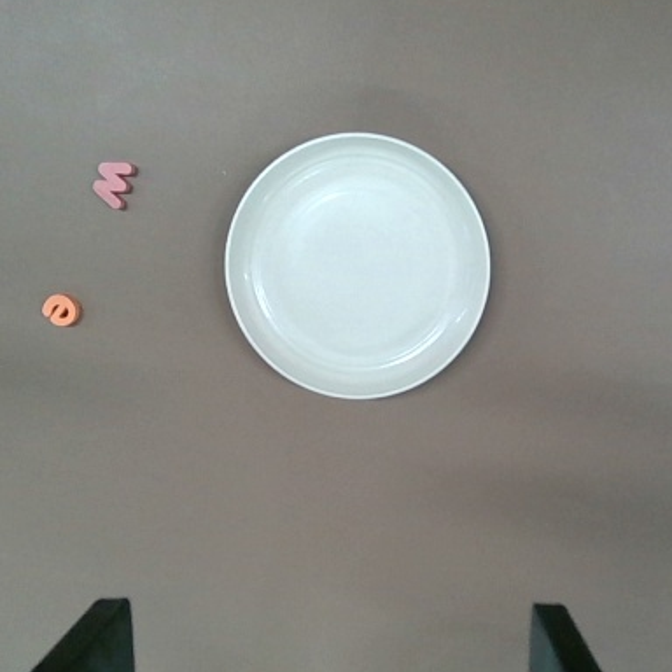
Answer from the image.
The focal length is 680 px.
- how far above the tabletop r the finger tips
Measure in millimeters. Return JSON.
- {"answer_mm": 388}
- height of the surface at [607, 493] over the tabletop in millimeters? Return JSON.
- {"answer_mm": 0}
